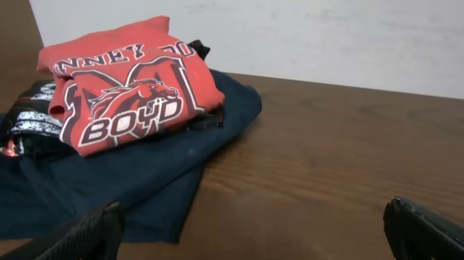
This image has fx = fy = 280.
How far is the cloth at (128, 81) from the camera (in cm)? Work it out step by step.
Real size ≈ 15.9 cm
Endpoints: (50, 106), (201, 59)
Apparent size = √((201 − 50)² + (106 − 59)²) = 158 px
Depth = focal length × real size ÷ apparent size = 280 × 15.9 ÷ 158 = 28.2 cm
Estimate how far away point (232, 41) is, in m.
0.586
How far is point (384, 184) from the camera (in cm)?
35.4
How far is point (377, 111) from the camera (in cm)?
52.0
